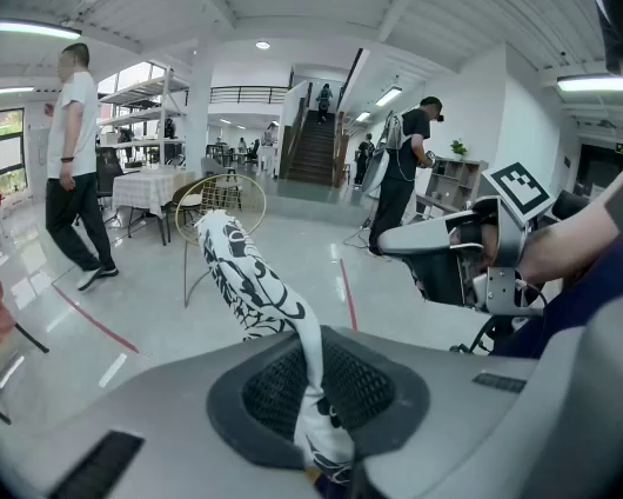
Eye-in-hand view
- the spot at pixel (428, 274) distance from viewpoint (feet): 0.6
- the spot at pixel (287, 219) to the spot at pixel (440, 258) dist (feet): 7.6
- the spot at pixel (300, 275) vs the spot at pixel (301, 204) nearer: spot at pixel (300, 275)
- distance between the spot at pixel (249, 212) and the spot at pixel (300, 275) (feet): 5.1
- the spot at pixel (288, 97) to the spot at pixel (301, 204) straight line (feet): 9.4
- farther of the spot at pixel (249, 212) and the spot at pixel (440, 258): spot at pixel (249, 212)
